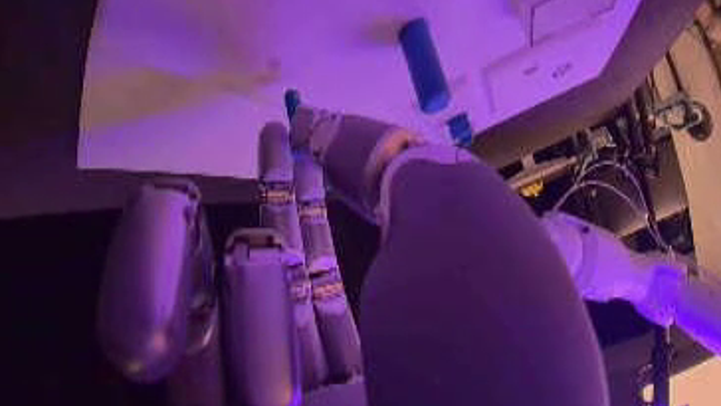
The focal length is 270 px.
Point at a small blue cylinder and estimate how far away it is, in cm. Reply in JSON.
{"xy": [424, 66], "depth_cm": 12.1}
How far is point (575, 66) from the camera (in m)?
0.223
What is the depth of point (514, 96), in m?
0.253
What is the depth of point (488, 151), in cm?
47.9
